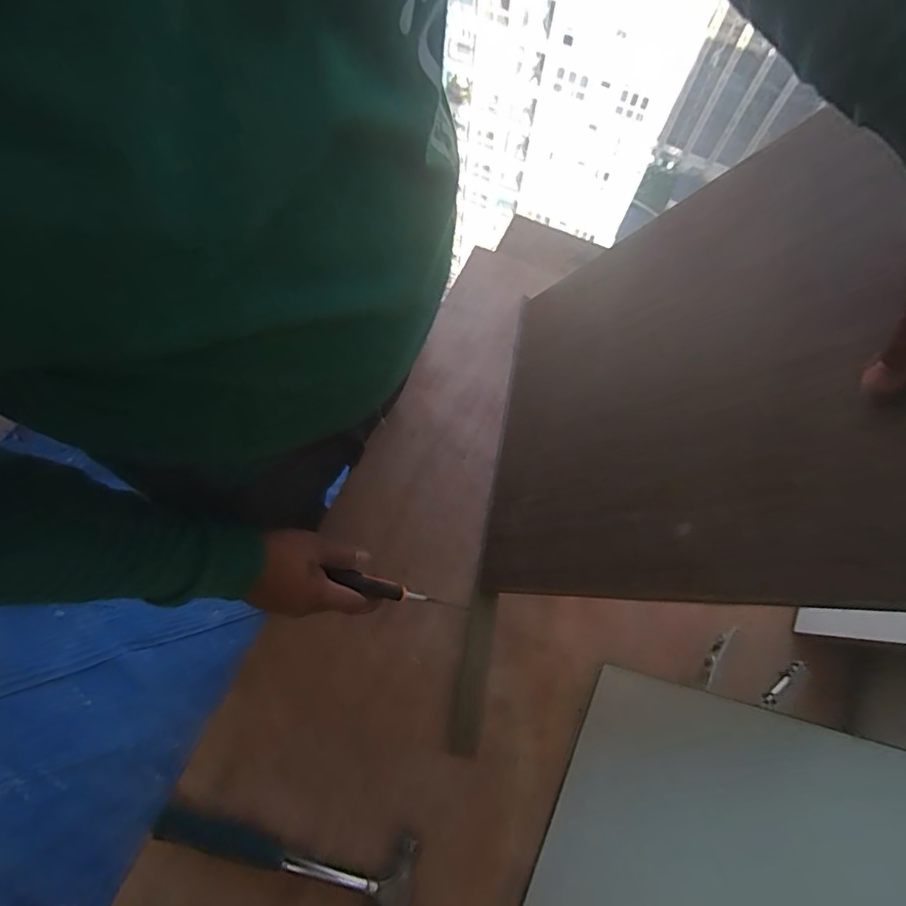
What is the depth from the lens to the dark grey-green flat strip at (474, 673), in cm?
56.5
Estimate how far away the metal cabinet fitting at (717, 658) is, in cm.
48.4
